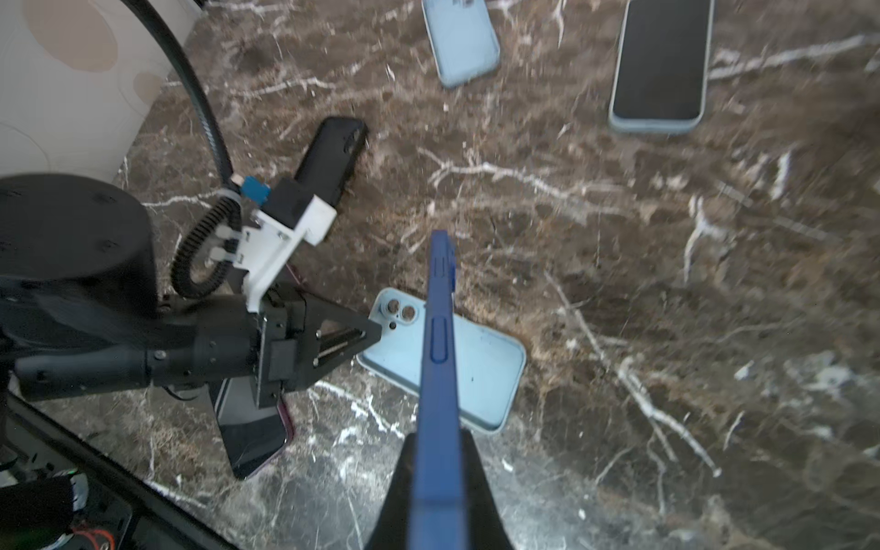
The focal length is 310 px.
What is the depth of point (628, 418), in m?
0.228
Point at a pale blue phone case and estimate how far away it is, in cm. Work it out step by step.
Pixel: (462, 37)
Endpoints: (431, 45), (493, 29)
Size in pixels = √((493 - 431)² + (45 - 29)²) = 64 px
Physical size ≈ 7.7 cm
Depth = focal length · physical size / size in pixels = 310 · 7.7 / 64 = 37.3 cm
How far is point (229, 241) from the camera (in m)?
0.212
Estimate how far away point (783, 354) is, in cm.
21.3
